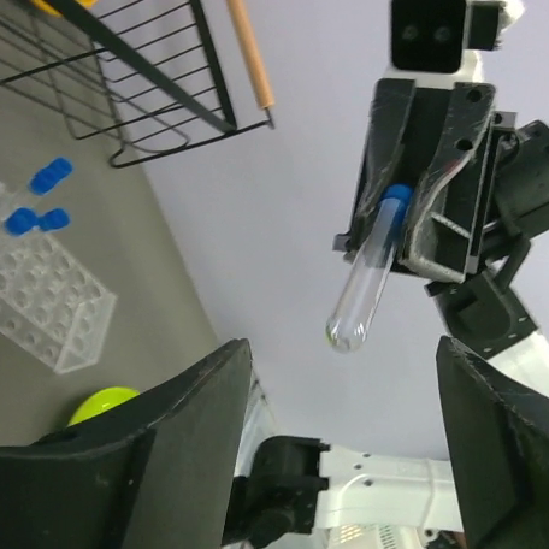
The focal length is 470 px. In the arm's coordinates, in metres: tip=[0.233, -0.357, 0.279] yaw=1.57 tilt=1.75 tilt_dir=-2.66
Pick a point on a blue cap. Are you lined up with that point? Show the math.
Blue cap: pixel (23, 219)
Spot straight below the gripper: left of the picture
Gap right in the picture: about -0.081 m (as if seen from straight overhead; perspective puts the point's pixel right of the landing spot)
Gap up in the picture: about 0.134 m
Picture right, in the arm's axes = (cos(yaw), sin(yaw)) = (cos(1.57), sin(1.57)) = (0.001, 1.000)
Picture up, in the arm's axes = (-sin(yaw), cos(yaw)) = (-1.000, 0.001)
Move = gap right * picture right + gap up * picture up = -0.081 * (0.001, 1.000) + 0.134 * (-1.000, 0.001) = (-0.134, -0.081) m
New position = tip + move = (0.233, -0.357) + (-0.134, -0.081) = (0.099, -0.438) m
Length of the move = sqrt((-0.134)^2 + (-0.081)^2) = 0.157 m
Lined up (within 0.02 m)? 0.157 >= 0.02, so no
